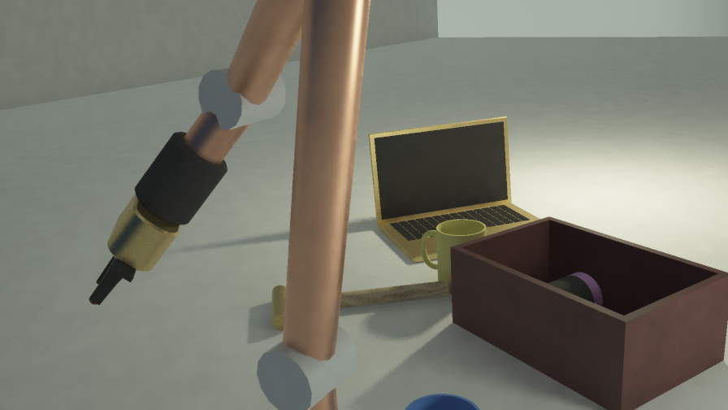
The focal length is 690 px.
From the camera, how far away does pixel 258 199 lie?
1712 mm

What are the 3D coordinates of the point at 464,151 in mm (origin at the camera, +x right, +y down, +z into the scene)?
(213, -113, 1470)

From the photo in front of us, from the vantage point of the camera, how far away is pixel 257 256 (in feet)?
4.41

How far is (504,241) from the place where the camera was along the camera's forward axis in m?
1.04

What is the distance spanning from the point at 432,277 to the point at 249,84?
2.151 feet

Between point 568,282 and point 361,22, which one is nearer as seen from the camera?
point 361,22

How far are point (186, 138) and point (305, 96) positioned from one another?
0.25m

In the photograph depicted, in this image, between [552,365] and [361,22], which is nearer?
[361,22]

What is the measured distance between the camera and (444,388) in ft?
2.85

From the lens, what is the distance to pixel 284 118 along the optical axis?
2.78 metres

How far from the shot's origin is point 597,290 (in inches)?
38.78

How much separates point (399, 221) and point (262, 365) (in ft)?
2.96

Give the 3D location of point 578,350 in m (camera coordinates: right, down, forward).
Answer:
(0.255, 0.172, 0.824)

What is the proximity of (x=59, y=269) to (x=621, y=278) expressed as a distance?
40.18 inches

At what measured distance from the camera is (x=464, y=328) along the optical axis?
3.322 ft

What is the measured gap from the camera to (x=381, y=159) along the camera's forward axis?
142.0 cm

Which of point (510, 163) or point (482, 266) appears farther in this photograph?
point (510, 163)
